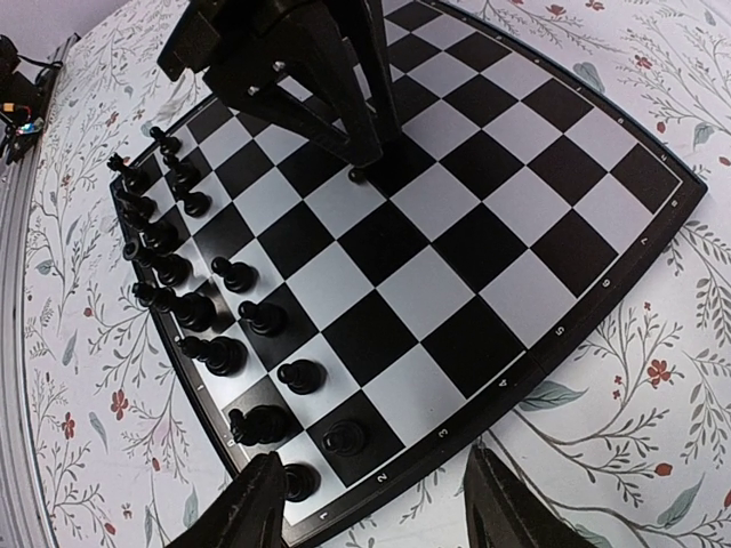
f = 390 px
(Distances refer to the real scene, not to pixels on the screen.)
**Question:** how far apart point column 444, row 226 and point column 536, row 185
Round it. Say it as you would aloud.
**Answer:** two inches

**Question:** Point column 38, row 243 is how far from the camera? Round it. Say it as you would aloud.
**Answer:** eleven inches

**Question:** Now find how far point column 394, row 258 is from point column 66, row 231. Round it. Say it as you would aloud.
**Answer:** twelve inches

